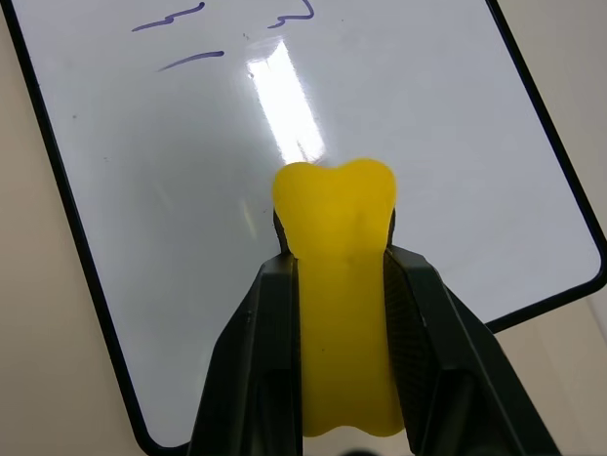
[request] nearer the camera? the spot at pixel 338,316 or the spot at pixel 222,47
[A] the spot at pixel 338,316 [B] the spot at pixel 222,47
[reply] A
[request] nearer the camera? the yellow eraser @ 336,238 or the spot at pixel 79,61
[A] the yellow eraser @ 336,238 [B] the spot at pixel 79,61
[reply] A
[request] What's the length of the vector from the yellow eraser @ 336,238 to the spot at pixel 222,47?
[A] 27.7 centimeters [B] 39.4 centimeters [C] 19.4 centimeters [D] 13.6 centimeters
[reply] D
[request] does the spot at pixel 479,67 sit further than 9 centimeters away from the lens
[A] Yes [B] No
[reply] A
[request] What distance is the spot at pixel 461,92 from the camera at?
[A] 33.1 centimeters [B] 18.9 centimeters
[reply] B
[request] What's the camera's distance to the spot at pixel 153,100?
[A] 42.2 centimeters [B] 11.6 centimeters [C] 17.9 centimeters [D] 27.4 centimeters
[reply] C
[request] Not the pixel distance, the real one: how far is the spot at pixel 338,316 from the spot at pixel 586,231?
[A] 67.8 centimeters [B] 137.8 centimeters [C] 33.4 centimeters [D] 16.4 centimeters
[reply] D
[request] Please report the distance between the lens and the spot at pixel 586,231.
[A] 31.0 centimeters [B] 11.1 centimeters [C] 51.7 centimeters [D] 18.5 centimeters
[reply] D
